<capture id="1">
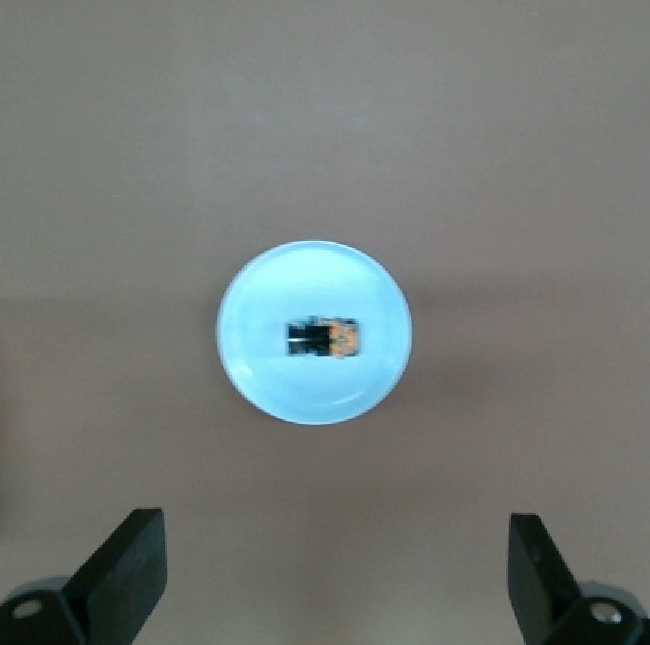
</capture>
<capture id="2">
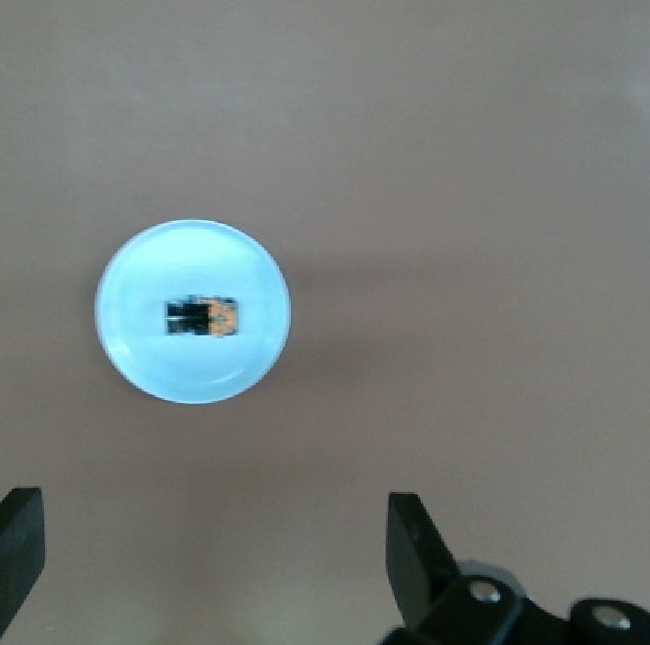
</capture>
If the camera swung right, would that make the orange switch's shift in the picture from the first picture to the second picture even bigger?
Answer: Yes
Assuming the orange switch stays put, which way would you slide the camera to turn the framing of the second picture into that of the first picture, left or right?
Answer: Left
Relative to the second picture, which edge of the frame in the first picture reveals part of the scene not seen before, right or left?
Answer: Left
